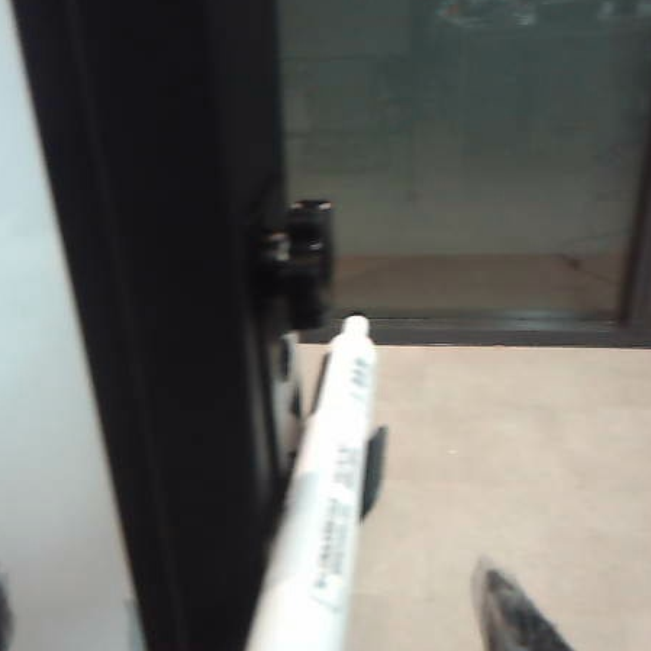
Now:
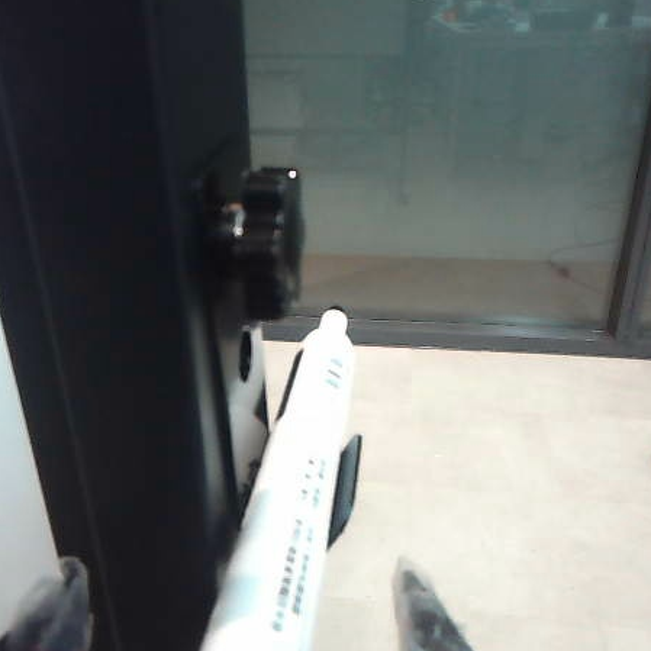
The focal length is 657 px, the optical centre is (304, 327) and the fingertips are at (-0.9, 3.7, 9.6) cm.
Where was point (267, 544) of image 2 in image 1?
[307, 520]
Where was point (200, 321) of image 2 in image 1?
[253, 330]
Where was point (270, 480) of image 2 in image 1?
[305, 468]
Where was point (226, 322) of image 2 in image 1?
[273, 331]
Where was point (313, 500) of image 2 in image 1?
[346, 483]
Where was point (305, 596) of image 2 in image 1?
[343, 560]
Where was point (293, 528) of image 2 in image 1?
[329, 505]
